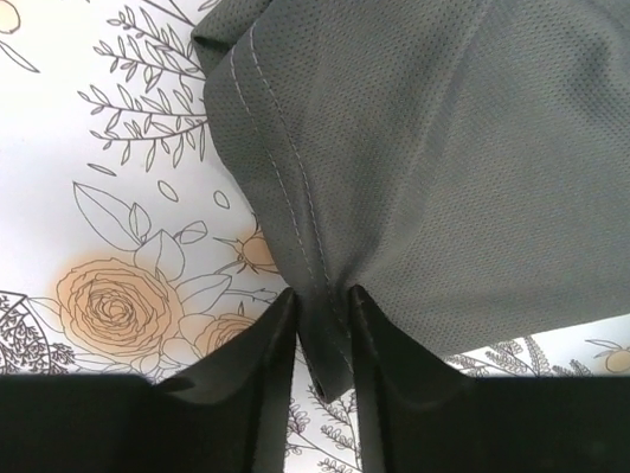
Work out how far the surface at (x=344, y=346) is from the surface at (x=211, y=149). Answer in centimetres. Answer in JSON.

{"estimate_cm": 7.5}

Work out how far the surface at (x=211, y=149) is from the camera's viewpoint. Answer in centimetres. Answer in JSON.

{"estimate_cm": 13.0}

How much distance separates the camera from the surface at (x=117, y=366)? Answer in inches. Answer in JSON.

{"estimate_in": 6.5}

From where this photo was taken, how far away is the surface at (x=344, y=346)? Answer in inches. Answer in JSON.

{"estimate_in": 6.0}

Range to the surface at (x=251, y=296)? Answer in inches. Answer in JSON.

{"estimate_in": 6.0}

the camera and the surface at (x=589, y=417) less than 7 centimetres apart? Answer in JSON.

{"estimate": true}

